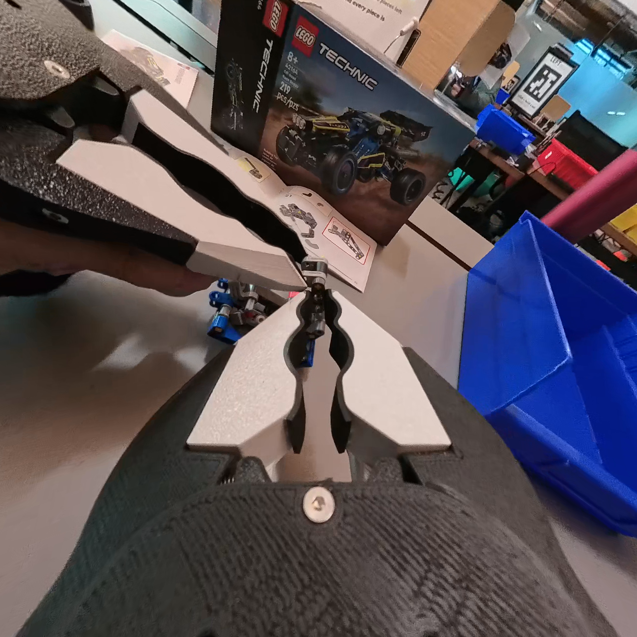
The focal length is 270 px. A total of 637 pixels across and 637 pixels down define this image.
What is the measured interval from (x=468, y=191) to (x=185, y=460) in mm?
2027

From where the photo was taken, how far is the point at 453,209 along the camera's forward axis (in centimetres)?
178.8

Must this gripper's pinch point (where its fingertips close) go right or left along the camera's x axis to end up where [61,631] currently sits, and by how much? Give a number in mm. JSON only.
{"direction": "left", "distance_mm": 35}

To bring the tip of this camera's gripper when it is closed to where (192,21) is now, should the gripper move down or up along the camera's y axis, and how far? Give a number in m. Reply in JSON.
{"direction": "up", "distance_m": 0.559}

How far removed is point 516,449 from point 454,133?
27.8 centimetres

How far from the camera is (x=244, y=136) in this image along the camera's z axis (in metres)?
0.311

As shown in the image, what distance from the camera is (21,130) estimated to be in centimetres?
7.2

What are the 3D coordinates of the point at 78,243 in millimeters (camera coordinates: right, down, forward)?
(-83, -26, 92)

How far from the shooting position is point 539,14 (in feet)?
13.497

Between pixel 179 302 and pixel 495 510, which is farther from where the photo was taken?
pixel 179 302

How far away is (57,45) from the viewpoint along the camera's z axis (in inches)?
3.41

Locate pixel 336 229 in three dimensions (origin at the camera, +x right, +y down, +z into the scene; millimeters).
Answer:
(21, -105, 314)

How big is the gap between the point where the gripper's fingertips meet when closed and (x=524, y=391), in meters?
0.153

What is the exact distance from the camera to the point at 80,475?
122 mm

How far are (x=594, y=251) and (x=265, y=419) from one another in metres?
2.007

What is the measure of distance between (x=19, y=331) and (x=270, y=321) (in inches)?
5.63

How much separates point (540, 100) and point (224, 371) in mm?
2748

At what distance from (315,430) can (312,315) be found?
8.3 centimetres

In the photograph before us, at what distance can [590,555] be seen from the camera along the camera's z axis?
0.215m

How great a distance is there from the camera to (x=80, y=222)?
0.077m

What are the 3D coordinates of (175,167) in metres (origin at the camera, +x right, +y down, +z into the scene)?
(-0.062, -0.065, 0.116)

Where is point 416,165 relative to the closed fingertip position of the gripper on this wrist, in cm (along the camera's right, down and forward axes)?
(10.1, -14.3, 12.1)

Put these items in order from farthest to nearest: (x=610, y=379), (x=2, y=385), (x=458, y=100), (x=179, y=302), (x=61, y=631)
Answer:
1. (x=458, y=100)
2. (x=610, y=379)
3. (x=179, y=302)
4. (x=2, y=385)
5. (x=61, y=631)

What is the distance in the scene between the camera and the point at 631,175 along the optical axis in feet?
1.068

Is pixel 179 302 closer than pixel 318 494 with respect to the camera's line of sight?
No

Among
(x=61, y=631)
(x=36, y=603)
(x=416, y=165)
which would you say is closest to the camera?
(x=61, y=631)
